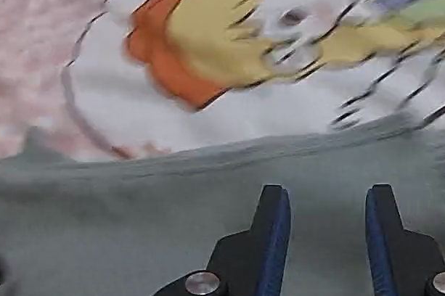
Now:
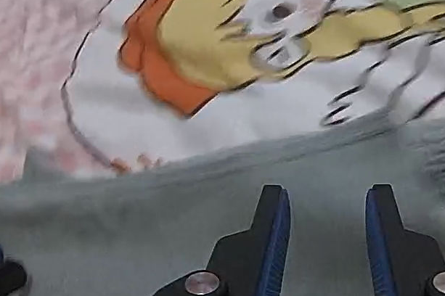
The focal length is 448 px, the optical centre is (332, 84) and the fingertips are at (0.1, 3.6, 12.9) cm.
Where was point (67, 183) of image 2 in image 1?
[66, 165]
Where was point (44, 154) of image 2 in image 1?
[42, 134]
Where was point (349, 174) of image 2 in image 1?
[362, 171]
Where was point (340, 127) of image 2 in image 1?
[349, 130]
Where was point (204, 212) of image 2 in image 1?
[214, 200]
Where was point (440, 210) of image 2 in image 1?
[444, 210]
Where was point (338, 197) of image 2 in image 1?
[350, 193]
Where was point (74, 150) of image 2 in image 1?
[74, 134]
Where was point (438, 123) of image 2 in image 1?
[444, 132]
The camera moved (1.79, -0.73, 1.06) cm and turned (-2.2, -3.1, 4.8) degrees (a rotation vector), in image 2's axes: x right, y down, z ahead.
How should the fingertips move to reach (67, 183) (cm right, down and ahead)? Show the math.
In image 1: (66, 165)
Lens distortion: too large to triangulate
Depth ≈ 22.3 cm
Right of the camera ≈ -15.4 cm
Down from the camera ≈ 5.8 cm
Offset = (right, down, depth) - fingertips = (-15.4, 5.8, 22.3) - (0.1, 3.6, 12.9) = (-15.5, 2.2, 9.4) cm
Between the fingers? no
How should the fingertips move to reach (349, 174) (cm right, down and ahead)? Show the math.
In image 1: (362, 171)
Lens distortion: small
Without the rotation = (362, 171) rotated by (2.2, 3.1, -4.8) degrees = (393, 150)
Disparity in x = 393 - 349 = 44 px
Pixels from centre = 393 - 332 = 61 px
Depth = (focal length * move right - pixels from centre * move ahead) / disparity = (448 * 1.79 - 61 * 1.06) / 44 = (801.92 - 64.66) / 44 = 737.26 / 44 = 16.8 cm
Right of the camera = (x - centre x) * depth / focal length = (349 - 332) * 16.8 / 448 = 0.6 cm
Down from the camera = (y - centre y) * depth / focal length = (174 - 84) * 16.8 / 448 = 3.4 cm
Offset = (right, down, depth) - fingertips = (0.6, 3.4, 16.8) - (0.1, 3.6, 12.9) = (0.5, -0.2, 3.9) cm
Between the fingers? no
